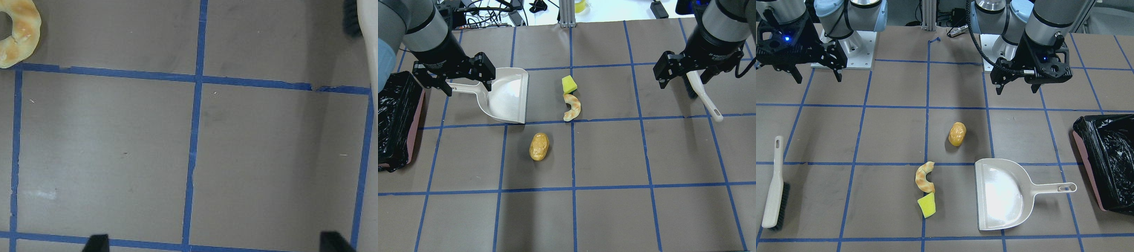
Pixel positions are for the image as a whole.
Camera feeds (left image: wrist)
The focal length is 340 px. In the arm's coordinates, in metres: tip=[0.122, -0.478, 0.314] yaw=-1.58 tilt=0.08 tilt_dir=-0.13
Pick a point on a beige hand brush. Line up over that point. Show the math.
Beige hand brush: at (375, 27)
Spot straight below the gripper: (196, 153)
Gap right in the image: about 0.210 m
Gap up in the image: about 0.152 m
Image right, in the arm's axes = (cos(yaw), sin(yaw)) = (cos(-1.58), sin(-1.58)) = (-0.009, -1.000)
Image up, in the arm's axes = (-sin(yaw), cos(yaw)) = (1.000, -0.009)
Move = gap right * image right + gap up * image up = 0.210 * (-0.009, -1.000) + 0.152 * (1.000, -0.009) = (0.150, -0.211) m
New position = tip + move = (0.122, -0.478) + (0.150, -0.211) = (0.272, -0.689) m
Length of the move = sqrt(0.150^2 + (-0.211)^2) = 0.259 m
Already lined up (within 0.02 m)? 0.259 >= 0.02, so no
